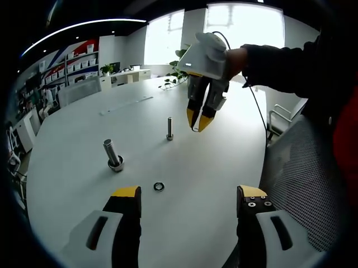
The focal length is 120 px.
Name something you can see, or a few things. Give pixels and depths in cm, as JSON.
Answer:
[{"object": "bolt", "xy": [169, 128], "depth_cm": 28.8}]

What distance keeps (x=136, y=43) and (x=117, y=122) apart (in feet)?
17.691

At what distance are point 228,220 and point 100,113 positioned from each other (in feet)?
1.859

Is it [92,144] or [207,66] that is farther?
[92,144]

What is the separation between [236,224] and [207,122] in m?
0.201

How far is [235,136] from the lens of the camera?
0.349 meters

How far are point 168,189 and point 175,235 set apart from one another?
8.4cm

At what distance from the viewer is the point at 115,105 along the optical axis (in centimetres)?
50.2

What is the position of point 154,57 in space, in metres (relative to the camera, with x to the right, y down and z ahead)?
(-1.119, -3.000, 3.647)

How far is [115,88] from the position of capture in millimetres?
853

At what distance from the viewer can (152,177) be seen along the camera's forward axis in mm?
207

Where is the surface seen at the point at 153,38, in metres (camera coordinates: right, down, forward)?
(-1.165, -3.728, 3.225)

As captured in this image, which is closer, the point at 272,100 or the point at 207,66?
the point at 207,66

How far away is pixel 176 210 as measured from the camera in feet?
0.522

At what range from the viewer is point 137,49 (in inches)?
146.29

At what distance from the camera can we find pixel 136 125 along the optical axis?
358 millimetres

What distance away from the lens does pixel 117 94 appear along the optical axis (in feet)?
2.204

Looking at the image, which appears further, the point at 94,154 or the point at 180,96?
the point at 180,96
